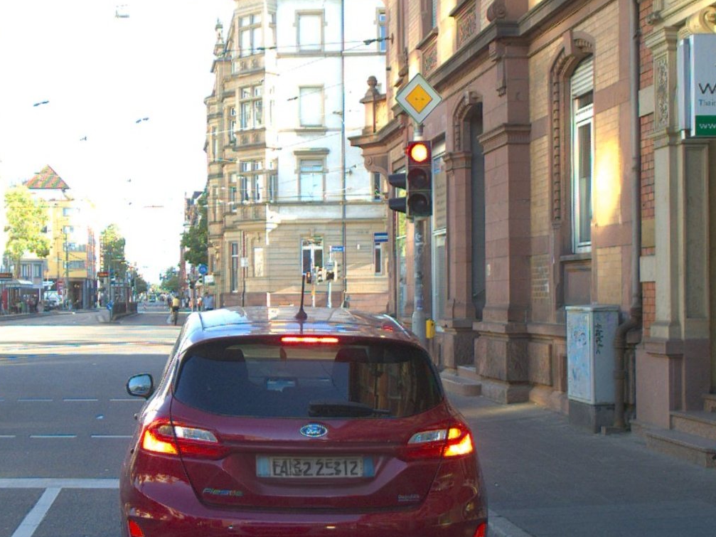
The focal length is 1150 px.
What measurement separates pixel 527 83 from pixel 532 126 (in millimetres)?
554

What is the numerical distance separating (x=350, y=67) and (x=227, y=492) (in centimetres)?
5990

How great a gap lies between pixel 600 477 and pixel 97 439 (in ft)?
18.4

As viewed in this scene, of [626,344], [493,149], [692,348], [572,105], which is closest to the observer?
[692,348]

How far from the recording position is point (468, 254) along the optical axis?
18270mm

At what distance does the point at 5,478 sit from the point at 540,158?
8.44 m

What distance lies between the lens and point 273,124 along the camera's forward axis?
63.5 metres

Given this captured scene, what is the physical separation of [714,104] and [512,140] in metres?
7.00

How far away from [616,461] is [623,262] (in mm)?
2920

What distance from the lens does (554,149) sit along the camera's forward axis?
14767 millimetres

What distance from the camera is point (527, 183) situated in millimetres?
15575

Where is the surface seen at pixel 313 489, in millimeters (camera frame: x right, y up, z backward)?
(-188, -889, -4822)

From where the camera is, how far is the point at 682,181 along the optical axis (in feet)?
36.8

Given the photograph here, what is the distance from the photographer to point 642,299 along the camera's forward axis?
1206cm

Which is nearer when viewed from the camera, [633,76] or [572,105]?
[633,76]

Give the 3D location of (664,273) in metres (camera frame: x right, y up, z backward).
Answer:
(2.95, -0.05, -11.42)

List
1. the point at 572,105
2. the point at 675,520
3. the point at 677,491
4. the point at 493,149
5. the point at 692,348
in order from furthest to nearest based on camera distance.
the point at 493,149, the point at 572,105, the point at 692,348, the point at 677,491, the point at 675,520

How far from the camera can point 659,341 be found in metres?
11.3

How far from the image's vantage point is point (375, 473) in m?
4.92

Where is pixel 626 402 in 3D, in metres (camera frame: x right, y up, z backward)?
(2.74, -1.32, -12.05)

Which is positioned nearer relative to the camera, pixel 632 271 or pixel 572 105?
pixel 632 271

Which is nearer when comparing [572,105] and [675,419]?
[675,419]

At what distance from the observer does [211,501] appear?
15.7ft
